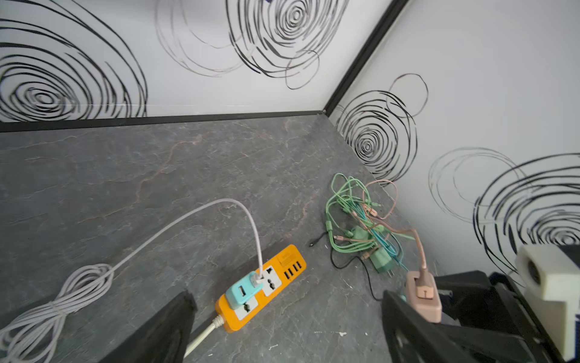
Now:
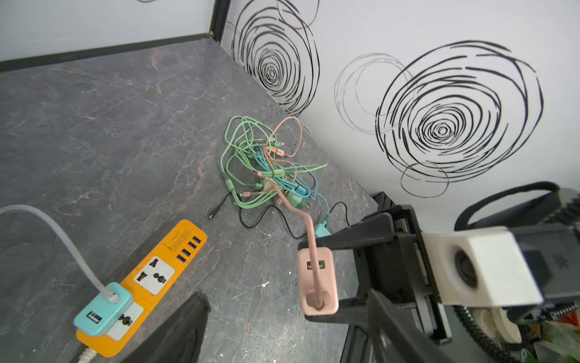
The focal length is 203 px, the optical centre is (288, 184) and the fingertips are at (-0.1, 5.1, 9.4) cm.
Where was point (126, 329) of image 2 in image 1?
[245, 314]
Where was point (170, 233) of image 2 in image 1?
[282, 251]
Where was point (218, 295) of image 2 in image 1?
[303, 323]
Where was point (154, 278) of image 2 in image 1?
[268, 282]
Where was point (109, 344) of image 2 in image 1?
[235, 320]
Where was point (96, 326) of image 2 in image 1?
[242, 298]
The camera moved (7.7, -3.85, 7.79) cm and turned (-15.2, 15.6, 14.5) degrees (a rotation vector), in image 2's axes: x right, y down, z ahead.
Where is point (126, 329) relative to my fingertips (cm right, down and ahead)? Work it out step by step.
Match in image 1: (245, 314)
Lens distortion: small
Corrected for the turn = (245, 314) rotated by (15.2, -15.6, -14.5) degrees = (220, 267)
Parallax in x = 220 − 126 = 94 px
Pixels from centre = 220 − 288 = -68 px
Depth = (focal length × move right − pixels from centre × move ahead) ÷ parallax = (203 × 7.7 − (-68) × 7.79) ÷ 94 = (1563.1 − (-529.72)) ÷ 94 = 2092.82 ÷ 94 = 22.3 cm
Right of the camera ≈ -17.8 cm
Down from the camera ≈ 14.9 cm
From the fingertips = (right, down, depth) − fingertips = (-17.8, 14.9, 22.3) − (-0.1, 5.1, 9.4) = (-17.7, 9.8, 12.9) cm
Between the fingers? no
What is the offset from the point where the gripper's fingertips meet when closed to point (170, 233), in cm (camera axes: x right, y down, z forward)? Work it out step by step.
Match in image 1: (282, 251)
Lens distortion: small
Corrected for the turn = (282, 251) rotated by (15.2, -15.6, -14.5) degrees = (237, 203)
Parallax in x = 237 − 170 = 67 px
Pixels from centre = 237 − 288 = -51 px
Depth = (focal length × move right − pixels from centre × move ahead) ÷ parallax = (203 × 7.7 − (-51) × 7.79) ÷ 67 = (1563.1 − (-397.29)) ÷ 67 = 1960.39 ÷ 67 = 29.3 cm
Right of the camera ≈ -17.0 cm
Down from the camera ≈ 6.6 cm
From the fingertips = (right, down, depth) − fingertips = (-17.0, 6.6, 29.3) − (-0.1, 5.1, 9.4) = (-16.9, 1.5, 19.9) cm
Between the fingers? no
